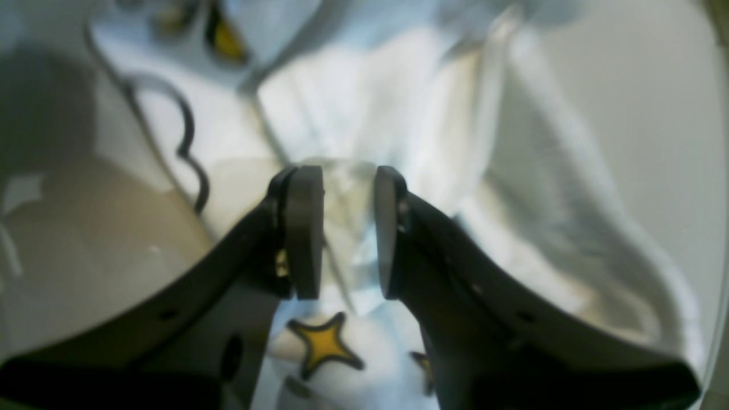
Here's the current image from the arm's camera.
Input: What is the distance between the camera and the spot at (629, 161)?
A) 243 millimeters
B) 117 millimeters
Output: A) 243 millimeters
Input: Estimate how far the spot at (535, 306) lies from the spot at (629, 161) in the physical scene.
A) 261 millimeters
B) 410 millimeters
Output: A) 261 millimeters
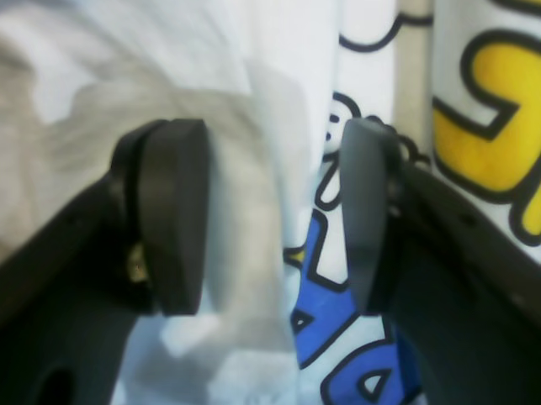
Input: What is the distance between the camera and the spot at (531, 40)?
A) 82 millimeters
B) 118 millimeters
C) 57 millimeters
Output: B) 118 millimeters
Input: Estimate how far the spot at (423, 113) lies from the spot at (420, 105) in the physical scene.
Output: 3 millimeters.
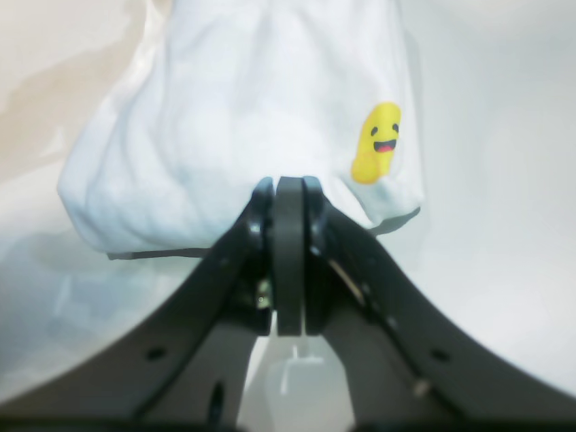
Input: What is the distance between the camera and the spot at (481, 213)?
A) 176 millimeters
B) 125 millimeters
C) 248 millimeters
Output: A) 176 millimeters
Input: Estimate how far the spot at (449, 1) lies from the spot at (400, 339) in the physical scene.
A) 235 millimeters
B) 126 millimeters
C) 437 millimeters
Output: A) 235 millimeters
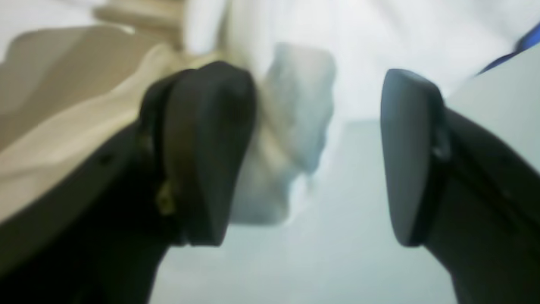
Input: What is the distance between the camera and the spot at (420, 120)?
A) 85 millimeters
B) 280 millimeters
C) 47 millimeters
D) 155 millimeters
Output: A) 85 millimeters
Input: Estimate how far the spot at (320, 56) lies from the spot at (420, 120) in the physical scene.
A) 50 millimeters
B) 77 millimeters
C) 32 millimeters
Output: A) 50 millimeters
